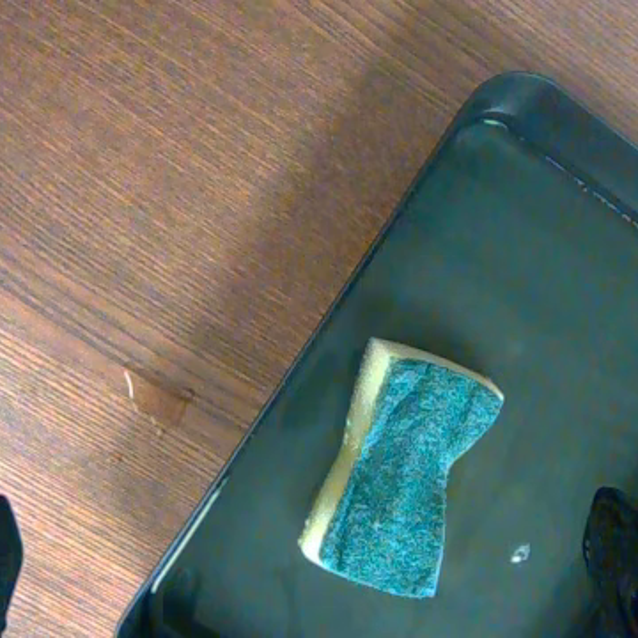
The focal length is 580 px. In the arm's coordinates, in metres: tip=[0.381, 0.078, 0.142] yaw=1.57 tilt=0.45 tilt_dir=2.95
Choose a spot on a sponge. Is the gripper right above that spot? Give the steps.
Sponge: at (424, 408)
Where the gripper would land: (271, 396)
Gap right in the image ≈ 0.057 m
Gap up in the image ≈ -0.001 m
Image right, in the arm's axes = (cos(yaw), sin(yaw)) = (cos(1.57), sin(1.57)) = (0.001, 1.000)
Image up, in the arm's axes = (-sin(yaw), cos(yaw)) = (-1.000, 0.001)
Move = gap right * image right + gap up * image up = 0.057 * (0.001, 1.000) + (-0.001) * (-1.000, 0.001) = (0.001, 0.057) m
New position = tip + move = (0.381, 0.078) + (0.001, 0.057) = (0.382, 0.135) m
Distance to move = sqrt(0.001^2 + 0.057^2) = 0.057 m
Lined up (within 0.02 m)? 0.057 >= 0.02, so no
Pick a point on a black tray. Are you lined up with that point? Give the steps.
Black tray: at (555, 268)
Where the gripper would land: (271, 396)
Gap right in the image ≈ 0.124 m
Gap up in the image ≈ 0.055 m
Image right, in the arm's axes = (cos(yaw), sin(yaw)) = (cos(1.57), sin(1.57)) = (0.001, 1.000)
Image up, in the arm's axes = (-sin(yaw), cos(yaw)) = (-1.000, 0.001)
Move = gap right * image right + gap up * image up = 0.124 * (0.001, 1.000) + 0.055 * (-1.000, 0.001) = (-0.055, 0.124) m
New position = tip + move = (0.381, 0.078) + (-0.055, 0.124) = (0.326, 0.202) m
Distance to move = sqrt((-0.055)^2 + 0.124^2) = 0.136 m
Lined up (within 0.02 m)? 0.136 >= 0.02, so no
